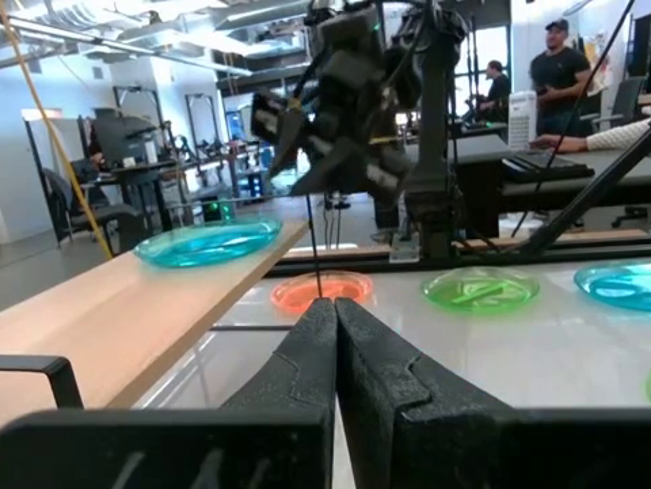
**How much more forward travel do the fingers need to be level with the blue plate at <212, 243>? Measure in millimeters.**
The blue plate at <212, 243> is 349 mm ahead.

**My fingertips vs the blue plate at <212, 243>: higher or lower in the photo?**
In the photo, the fingertips appear lower than the blue plate at <212, 243>.

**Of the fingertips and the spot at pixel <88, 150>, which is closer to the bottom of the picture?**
The fingertips are nearer the bottom of the picture than the spot at pixel <88, 150>.

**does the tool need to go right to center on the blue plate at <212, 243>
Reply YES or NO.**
NO

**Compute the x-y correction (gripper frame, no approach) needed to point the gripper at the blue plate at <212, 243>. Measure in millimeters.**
Shift 101 mm to the left and 101 mm down.

